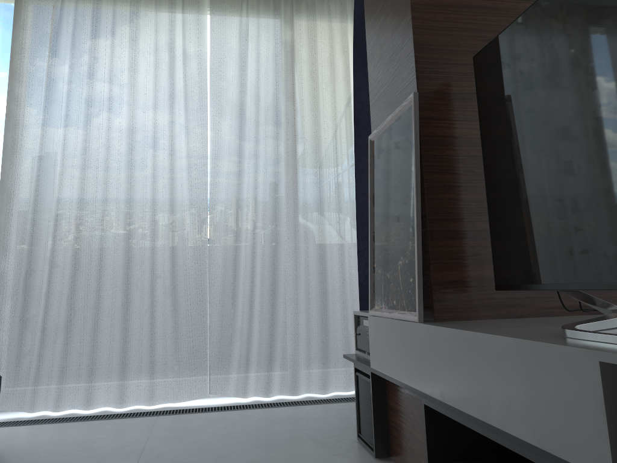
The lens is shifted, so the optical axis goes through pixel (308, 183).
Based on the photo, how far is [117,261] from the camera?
10.0 ft

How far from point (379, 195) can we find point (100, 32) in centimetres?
220

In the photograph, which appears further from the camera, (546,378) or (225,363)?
(225,363)

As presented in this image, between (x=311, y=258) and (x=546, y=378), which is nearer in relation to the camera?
(x=546, y=378)

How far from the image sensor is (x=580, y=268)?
45.4 inches

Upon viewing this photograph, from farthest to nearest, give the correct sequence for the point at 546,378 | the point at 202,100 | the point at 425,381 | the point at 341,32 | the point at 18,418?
the point at 341,32 > the point at 202,100 > the point at 18,418 > the point at 425,381 > the point at 546,378

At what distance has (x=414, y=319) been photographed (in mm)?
1559

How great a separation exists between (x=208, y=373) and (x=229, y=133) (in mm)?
1420

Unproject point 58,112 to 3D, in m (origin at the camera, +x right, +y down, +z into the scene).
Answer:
(-1.48, -0.42, 3.15)

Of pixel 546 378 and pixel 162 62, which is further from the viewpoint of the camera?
pixel 162 62

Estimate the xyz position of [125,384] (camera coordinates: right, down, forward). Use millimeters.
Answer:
(-992, 1082, 2877)

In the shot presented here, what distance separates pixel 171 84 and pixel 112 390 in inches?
69.8

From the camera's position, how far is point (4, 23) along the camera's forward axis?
131 inches

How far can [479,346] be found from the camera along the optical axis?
1.17m

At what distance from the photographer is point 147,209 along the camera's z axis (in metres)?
3.13

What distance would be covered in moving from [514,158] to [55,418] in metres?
2.58

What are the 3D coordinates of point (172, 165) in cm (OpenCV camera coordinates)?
(-80, -11, 313)

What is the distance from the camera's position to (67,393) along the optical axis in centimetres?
284

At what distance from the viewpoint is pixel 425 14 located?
5.71 ft

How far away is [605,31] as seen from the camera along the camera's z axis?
3.55ft

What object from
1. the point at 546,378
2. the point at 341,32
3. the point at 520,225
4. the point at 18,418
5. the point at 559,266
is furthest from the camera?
the point at 341,32

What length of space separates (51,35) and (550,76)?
2.89 m

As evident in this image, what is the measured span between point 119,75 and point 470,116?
7.67 ft
